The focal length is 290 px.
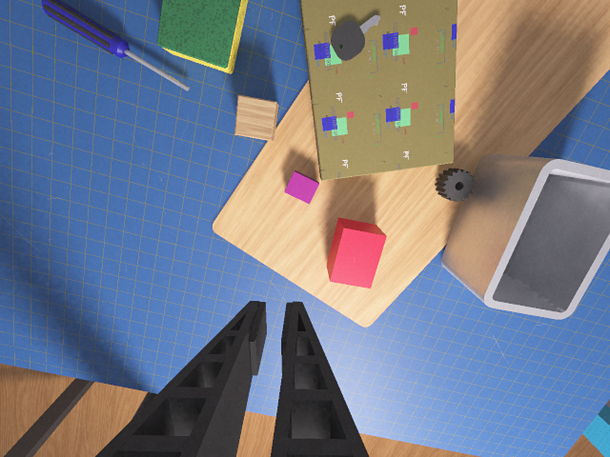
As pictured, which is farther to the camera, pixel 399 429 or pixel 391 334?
pixel 399 429

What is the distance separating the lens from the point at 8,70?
27.9cm

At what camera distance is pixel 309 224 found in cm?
33.4

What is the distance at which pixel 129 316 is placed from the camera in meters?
0.367

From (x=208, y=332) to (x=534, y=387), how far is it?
1.573ft

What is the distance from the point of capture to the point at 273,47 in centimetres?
27.9

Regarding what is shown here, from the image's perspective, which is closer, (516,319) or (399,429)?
(516,319)

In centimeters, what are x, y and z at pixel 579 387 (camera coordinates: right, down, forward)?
(40.7, 23.6, 42.3)

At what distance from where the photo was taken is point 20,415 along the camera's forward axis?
1505 mm

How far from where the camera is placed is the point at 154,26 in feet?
0.888

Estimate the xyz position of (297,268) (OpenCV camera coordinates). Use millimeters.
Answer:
(-9, 50, 351)

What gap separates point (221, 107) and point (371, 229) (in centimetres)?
20.3

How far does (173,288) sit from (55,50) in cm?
27.1

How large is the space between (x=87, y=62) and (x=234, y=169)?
0.171 metres

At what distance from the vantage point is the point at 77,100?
289 mm

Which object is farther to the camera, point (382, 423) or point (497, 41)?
point (382, 423)

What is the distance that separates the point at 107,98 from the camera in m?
0.289
